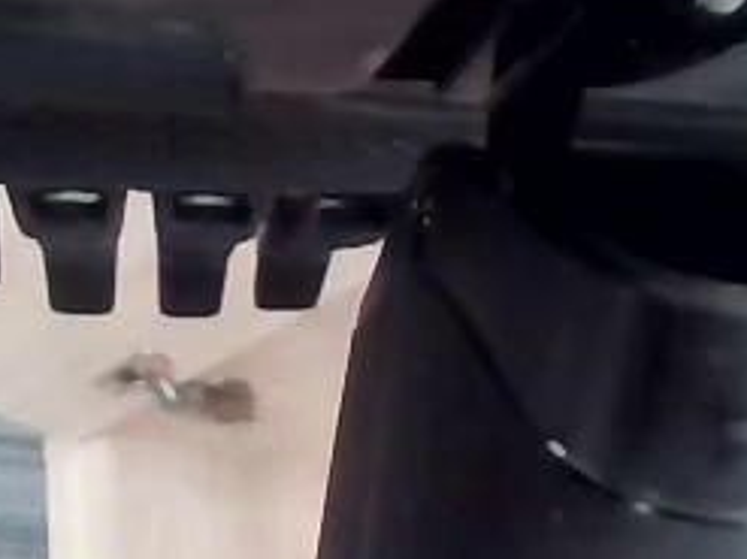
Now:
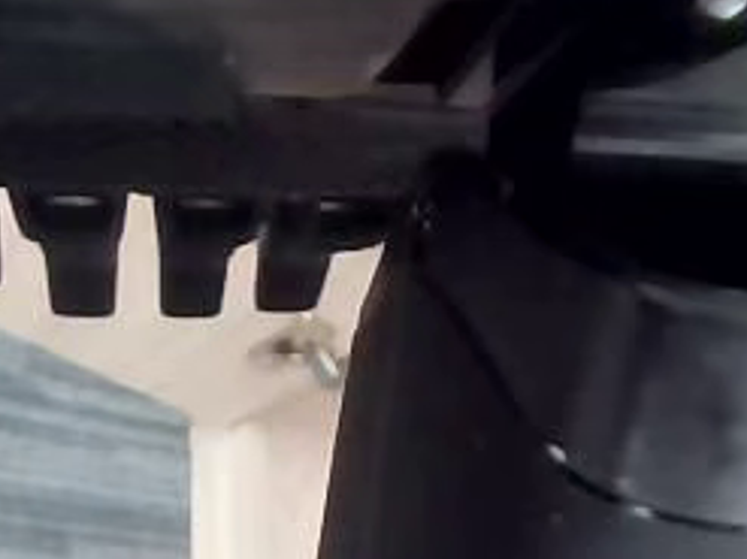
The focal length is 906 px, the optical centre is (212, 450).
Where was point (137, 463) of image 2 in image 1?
out of view
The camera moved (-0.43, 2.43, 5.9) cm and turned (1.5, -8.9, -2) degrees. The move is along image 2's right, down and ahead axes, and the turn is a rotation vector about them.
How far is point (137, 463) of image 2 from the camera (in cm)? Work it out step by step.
Match in image 1: out of view, so can't triangulate
Depth ≈ 62.3 cm
